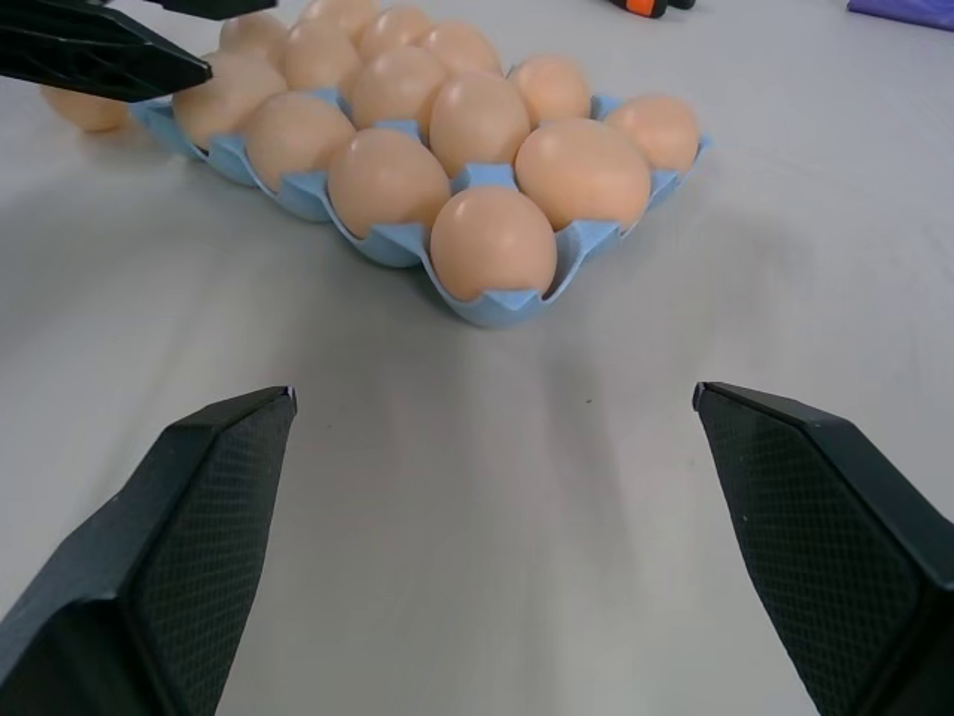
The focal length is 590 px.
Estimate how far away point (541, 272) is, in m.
0.185
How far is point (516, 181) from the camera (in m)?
0.219
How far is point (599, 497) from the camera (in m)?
0.162
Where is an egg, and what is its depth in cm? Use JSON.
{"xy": [582, 167], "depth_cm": 20.4}
